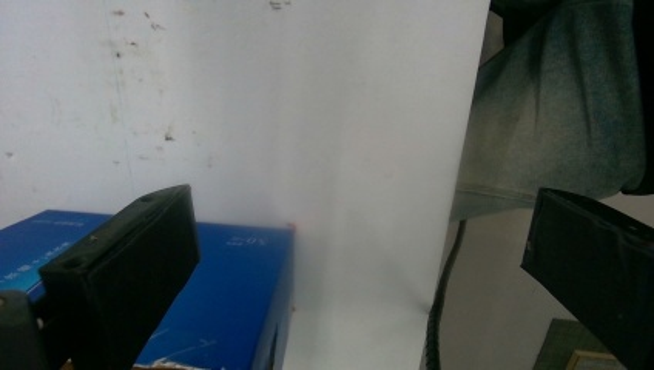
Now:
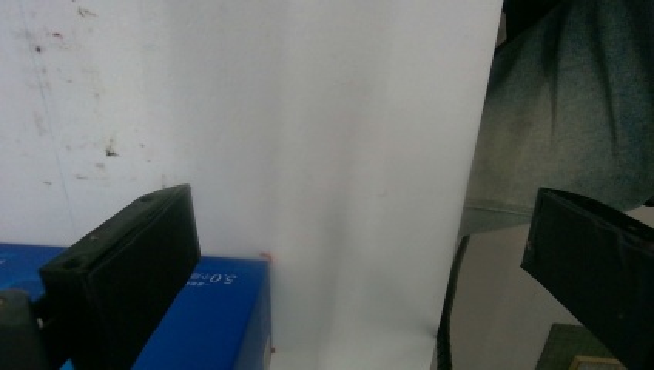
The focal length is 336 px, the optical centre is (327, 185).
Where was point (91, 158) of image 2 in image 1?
[153, 141]
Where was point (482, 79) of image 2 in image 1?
[468, 79]
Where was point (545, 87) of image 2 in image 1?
[530, 86]
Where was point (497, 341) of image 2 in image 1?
[499, 333]
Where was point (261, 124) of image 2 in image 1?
[290, 114]
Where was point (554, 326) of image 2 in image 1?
[554, 320]
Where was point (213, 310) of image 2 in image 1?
[252, 261]
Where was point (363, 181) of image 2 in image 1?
[372, 162]
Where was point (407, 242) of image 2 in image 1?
[408, 214]
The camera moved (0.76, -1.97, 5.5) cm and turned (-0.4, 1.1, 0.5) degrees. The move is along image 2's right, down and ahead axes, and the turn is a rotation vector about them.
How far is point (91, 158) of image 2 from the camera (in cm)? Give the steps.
Match in image 1: (153, 141)
Lens distortion: small
Without the rotation = (153, 141) rotated by (0.4, -1.1, -0.5) degrees = (144, 140)
Disparity in x = 144 − 91 = 53 px
Pixels from centre = 144 − 327 = -183 px
Depth = (focal length × move right − pixels from centre × move ahead) / disparity = (336 × 0.76 − (-183) × 5.5) / 53 = (255.36 − (-1006.5)) / 53 = 1261.86 / 53 = 23.8 cm
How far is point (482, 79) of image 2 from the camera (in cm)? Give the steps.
Match in image 1: (468, 79)
Lens distortion: small
Without the rotation = (468, 79) rotated by (0.4, -1.1, -0.5) degrees = (460, 76)
Disparity in x = 460 − 482 = -22 px
Pixels from centre = 460 − 327 = 133 px
Depth = (focal length × move right − pixels from centre × move ahead) / disparity = (336 × 0.76 − 133 × 5.5) / (-22) = (255.36 − 731.5) / (-22) = -476.14 / (-22) = 21.6 cm
